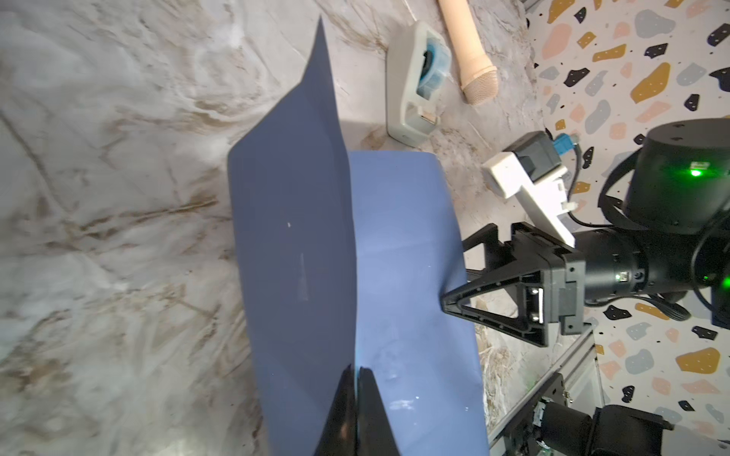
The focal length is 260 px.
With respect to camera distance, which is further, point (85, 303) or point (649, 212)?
point (649, 212)

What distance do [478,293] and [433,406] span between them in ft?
0.30

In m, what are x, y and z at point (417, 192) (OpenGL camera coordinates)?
(0.049, 0.038, -0.218)

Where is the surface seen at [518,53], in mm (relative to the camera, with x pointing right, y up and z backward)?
(330, 364, -533)

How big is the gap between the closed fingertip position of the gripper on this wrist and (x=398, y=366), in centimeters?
10.6

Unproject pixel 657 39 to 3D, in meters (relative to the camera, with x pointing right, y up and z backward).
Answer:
(0.551, 0.349, -0.475)

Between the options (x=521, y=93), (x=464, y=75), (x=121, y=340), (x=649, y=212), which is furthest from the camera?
(x=521, y=93)

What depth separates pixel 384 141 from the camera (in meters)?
0.30

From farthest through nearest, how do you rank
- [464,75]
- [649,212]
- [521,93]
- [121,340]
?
[521,93], [464,75], [649,212], [121,340]

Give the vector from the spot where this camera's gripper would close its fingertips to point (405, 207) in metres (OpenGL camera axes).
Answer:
(0.038, 0.076, -0.115)

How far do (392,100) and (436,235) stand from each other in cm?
17.2

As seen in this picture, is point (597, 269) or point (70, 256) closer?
point (70, 256)

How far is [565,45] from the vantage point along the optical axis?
0.58 metres

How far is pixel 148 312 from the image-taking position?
0.17 meters

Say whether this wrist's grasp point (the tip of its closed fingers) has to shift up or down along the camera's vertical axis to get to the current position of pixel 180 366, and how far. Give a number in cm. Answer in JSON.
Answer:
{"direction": "down", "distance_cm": 3.2}

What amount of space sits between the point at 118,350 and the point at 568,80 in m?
0.86

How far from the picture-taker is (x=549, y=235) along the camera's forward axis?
0.23 metres

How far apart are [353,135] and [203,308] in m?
0.21

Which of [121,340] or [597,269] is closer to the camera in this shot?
[121,340]

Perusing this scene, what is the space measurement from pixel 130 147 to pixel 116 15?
0.09 meters

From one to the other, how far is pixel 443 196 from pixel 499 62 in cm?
41.8

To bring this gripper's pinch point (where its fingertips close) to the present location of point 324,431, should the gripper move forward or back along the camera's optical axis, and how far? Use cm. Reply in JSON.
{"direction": "back", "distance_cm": 2.8}

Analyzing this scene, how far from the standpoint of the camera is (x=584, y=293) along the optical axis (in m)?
0.21

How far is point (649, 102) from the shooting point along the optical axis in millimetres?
493

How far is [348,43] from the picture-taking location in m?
0.29

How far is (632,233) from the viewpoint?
21.1cm

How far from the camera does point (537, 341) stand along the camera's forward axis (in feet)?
0.66
